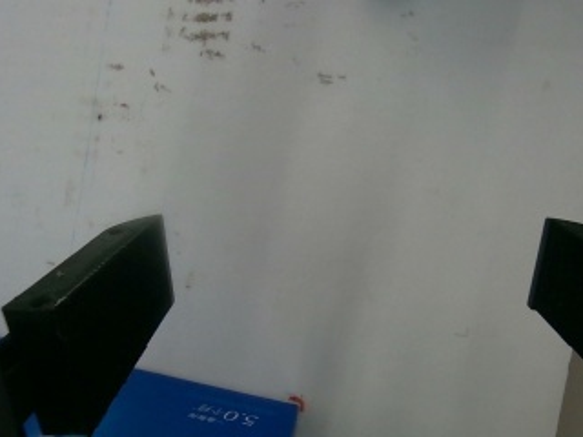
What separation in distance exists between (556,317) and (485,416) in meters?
0.171

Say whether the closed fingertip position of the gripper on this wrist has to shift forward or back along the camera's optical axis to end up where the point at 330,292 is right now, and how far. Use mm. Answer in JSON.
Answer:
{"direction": "forward", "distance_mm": 111}

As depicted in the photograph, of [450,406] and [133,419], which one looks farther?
[450,406]

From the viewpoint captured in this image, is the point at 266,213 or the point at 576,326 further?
the point at 266,213

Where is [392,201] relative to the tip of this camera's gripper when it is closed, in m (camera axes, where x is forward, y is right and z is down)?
(0.108, 0.041, -0.016)

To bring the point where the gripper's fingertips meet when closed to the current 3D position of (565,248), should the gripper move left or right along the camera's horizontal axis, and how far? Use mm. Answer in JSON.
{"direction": "right", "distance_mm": 39}

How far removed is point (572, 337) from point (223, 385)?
0.196 metres

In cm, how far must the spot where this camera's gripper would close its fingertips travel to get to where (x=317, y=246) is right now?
11.3

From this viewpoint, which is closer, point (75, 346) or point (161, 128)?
point (75, 346)

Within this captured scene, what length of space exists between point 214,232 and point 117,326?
156 millimetres

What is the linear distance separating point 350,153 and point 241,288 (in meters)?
0.099

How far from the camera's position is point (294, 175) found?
0.741 feet

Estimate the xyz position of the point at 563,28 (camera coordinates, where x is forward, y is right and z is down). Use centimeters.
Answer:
(21.0, 15.1, -10.5)

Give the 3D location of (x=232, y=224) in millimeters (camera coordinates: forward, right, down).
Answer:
(230, -34, 4)

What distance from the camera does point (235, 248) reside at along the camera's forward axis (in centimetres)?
22.9

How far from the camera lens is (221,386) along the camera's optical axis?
0.754ft

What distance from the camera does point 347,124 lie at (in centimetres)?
22.3

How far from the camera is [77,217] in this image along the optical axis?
241 millimetres

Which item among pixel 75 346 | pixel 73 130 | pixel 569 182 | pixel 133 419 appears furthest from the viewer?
pixel 73 130

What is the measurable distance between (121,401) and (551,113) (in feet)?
0.893

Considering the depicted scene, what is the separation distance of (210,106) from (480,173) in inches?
6.23

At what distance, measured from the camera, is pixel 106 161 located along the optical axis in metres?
0.239

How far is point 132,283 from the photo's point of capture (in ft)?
0.264

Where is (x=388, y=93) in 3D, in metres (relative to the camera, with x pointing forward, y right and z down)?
(0.220, 0.055, -0.070)

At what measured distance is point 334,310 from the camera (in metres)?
0.223

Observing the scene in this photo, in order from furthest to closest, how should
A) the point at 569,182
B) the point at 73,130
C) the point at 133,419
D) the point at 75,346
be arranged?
the point at 73,130
the point at 569,182
the point at 133,419
the point at 75,346

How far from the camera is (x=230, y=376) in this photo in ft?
0.752
